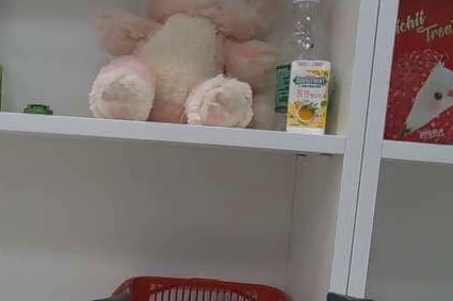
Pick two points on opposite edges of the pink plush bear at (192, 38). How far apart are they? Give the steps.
Actual size ≈ 21.1 cm
Edges: (101, 32), (263, 43)
Size in pixels = sqrt((263 - 101)^2 + (43 - 32)^2) = 162 px
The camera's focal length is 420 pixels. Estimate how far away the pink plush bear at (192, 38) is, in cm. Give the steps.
Depth = focal length * actual size / size in pixels = 420 * 21.1 / 162 = 54.7 cm
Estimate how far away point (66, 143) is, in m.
0.654
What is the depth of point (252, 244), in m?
0.674
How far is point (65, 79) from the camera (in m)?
0.646
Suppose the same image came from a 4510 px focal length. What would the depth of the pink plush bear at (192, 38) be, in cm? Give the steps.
Depth = focal length * actual size / size in pixels = 4510 * 21.1 / 162 = 587.4 cm
